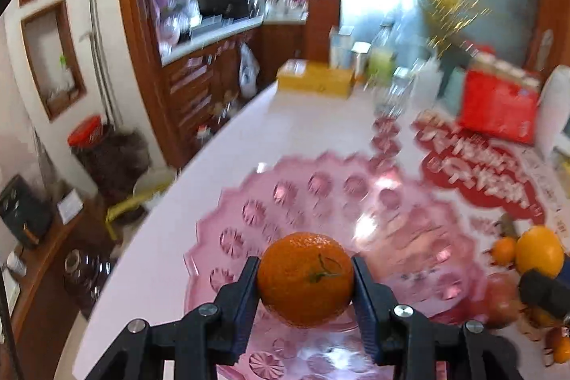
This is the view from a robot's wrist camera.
Edge to edge, the tangerine at 305,278 spans 40 mm.
In this image, the depth of the tangerine at 305,278 is roughly 92 mm.
